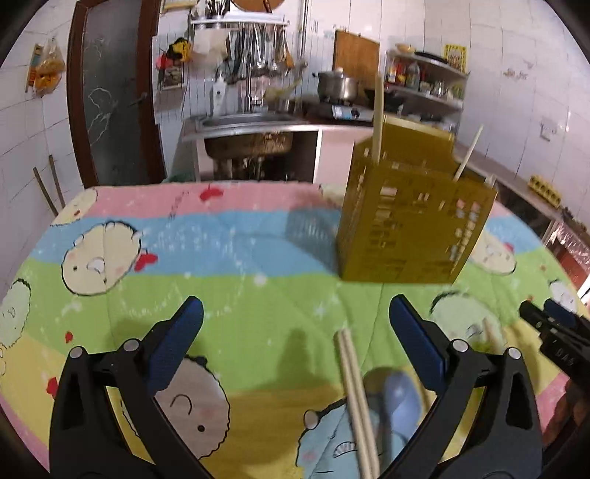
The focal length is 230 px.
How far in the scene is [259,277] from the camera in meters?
0.227

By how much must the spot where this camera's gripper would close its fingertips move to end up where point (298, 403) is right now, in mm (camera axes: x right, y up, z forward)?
(3, -88, 2)

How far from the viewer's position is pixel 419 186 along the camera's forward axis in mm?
167

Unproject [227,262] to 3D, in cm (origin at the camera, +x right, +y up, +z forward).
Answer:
(-7.3, -3.0, 23.8)

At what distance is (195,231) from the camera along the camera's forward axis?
27.4cm

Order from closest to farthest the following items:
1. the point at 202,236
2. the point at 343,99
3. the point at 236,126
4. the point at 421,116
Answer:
the point at 202,236, the point at 236,126, the point at 343,99, the point at 421,116

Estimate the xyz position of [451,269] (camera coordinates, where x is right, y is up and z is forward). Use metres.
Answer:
(0.183, -0.040, 0.218)

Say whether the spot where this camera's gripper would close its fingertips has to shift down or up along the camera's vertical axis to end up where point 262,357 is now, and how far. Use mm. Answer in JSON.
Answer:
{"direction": "down", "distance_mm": 63}

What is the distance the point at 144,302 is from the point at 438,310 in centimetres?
30.1

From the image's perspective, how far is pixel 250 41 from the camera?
0.961 metres

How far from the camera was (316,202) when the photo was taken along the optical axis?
34.1cm

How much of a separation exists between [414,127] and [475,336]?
0.238 m

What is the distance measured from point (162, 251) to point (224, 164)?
1.296 metres

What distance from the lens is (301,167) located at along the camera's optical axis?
48.14 inches

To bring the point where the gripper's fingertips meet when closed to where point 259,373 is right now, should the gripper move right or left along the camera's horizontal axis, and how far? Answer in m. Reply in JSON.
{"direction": "left", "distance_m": 0.027}

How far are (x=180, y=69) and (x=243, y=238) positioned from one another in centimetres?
130.4

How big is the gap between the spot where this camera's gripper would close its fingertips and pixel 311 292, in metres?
0.091

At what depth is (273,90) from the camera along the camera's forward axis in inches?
48.99

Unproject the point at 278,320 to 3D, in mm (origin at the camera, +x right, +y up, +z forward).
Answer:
(-14, -75, 190)

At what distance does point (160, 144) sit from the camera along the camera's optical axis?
1.191m

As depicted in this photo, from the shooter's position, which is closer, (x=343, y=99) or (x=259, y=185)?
(x=259, y=185)

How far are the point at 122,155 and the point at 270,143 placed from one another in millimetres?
1026

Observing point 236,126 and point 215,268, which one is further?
point 236,126

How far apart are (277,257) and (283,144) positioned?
921mm

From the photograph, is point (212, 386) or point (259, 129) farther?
point (259, 129)

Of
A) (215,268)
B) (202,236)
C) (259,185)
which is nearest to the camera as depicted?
(215,268)

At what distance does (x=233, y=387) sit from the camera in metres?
0.138
